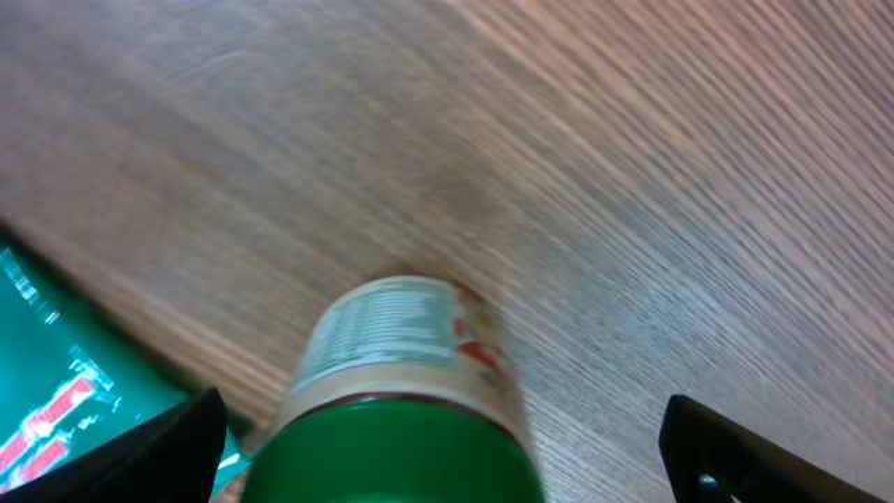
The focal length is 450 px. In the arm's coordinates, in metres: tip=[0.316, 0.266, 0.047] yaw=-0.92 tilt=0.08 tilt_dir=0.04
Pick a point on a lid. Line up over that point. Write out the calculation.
Lid: pixel (396, 452)
Where the gripper would land: (441, 416)
Offset right in the picture ≈ -0.009 m
Offset up in the picture ≈ 0.005 m (measured in the arm's xy plane; from this camera angle, the point appears below the landing spot)
Picture right, in the arm's axes = (cos(yaw), sin(yaw)) = (cos(-0.92), sin(-0.92)) = (0.606, -0.796)
Picture up, in the arm's axes = (-sin(yaw), cos(yaw)) = (0.796, 0.606)
Move = offset right · picture right + offset up · picture up = -0.009 · (0.606, -0.796) + 0.005 · (0.796, 0.606) = (-0.001, 0.010) m
New position = tip + move = (0.316, 0.266) + (-0.001, 0.010) = (0.315, 0.276) m
Distance to move = √((-0.001)² + 0.010²) = 0.010 m
Lined up before the move (within 0.02 m)? 0.010 < 0.02, so yes
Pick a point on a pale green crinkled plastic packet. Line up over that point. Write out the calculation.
Pale green crinkled plastic packet: pixel (81, 390)
Where the gripper would land: (441, 416)
Offset right in the picture ≈ -0.115 m
Offset up in the picture ≈ -0.029 m (measured in the arm's xy plane; from this camera angle, the point appears above the landing spot)
Picture right, in the arm's axes = (cos(yaw), sin(yaw)) = (cos(-0.92), sin(-0.92)) = (0.606, -0.796)
Picture up, in the arm's axes = (-sin(yaw), cos(yaw)) = (0.796, 0.606)
Move = offset right · picture right + offset up · picture up = -0.115 · (0.606, -0.796) + (-0.029) · (0.796, 0.606) = (-0.093, 0.074) m
New position = tip + move = (0.316, 0.266) + (-0.093, 0.074) = (0.223, 0.340) m
Distance to move = √((-0.093)² + 0.074²) = 0.119 m
Lined up before the move (within 0.02 m)? 0.119 ≥ 0.02, so no
